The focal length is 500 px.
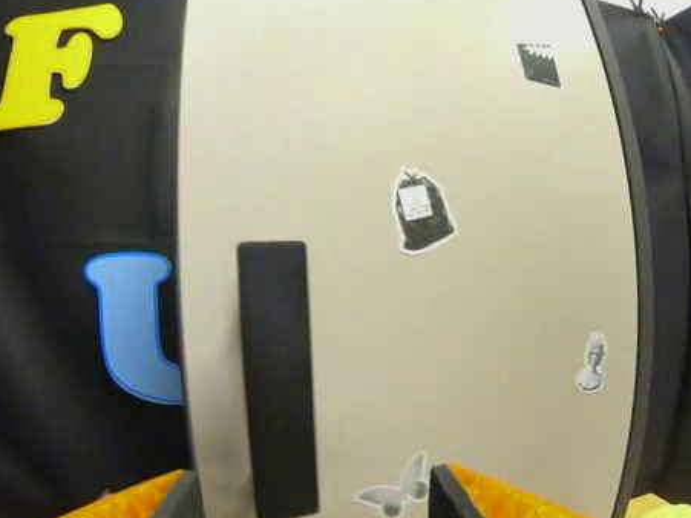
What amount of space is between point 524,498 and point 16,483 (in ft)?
3.342

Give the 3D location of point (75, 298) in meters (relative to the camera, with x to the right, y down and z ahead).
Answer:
(-0.470, 0.082, 0.763)

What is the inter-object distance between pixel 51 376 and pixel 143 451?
0.228m

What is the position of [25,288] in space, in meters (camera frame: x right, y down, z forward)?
(-0.576, 0.068, 0.750)

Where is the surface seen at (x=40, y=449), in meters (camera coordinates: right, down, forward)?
(-0.564, 0.418, 0.729)

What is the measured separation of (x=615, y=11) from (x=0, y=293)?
1.679m

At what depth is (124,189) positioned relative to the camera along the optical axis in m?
0.795

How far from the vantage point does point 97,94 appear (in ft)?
2.611

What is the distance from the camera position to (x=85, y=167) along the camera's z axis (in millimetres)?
783

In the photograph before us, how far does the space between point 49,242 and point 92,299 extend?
5.63 inches

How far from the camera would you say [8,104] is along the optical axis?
0.751 m

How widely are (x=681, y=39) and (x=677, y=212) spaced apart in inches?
21.79

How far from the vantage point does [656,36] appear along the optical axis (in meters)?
1.031

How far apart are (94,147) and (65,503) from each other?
0.792 meters

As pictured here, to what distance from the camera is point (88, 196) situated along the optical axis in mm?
780

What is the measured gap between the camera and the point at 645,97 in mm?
1043

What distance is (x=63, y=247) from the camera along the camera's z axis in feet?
2.507

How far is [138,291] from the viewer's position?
77.3 centimetres
